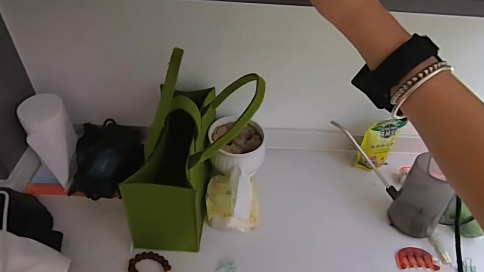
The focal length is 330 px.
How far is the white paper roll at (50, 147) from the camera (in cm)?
71.9
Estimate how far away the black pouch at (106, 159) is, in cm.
75.6
